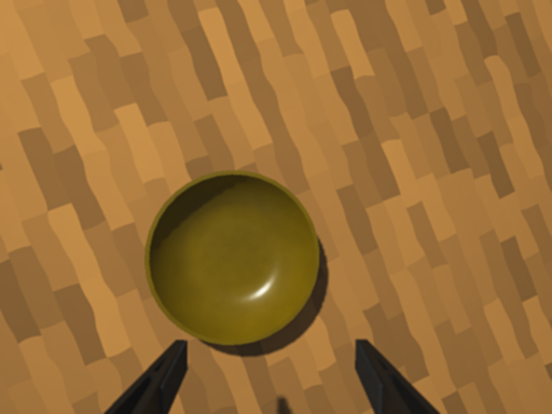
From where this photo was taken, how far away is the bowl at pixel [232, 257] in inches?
Approx. 11 in.

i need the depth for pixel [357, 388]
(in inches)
Approx. 12 in.

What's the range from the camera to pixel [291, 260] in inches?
Approx. 11 in.

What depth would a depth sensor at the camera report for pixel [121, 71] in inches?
Approx. 11 in.

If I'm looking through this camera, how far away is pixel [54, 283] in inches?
Approx. 11 in.

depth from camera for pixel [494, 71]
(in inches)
Approx. 13 in.

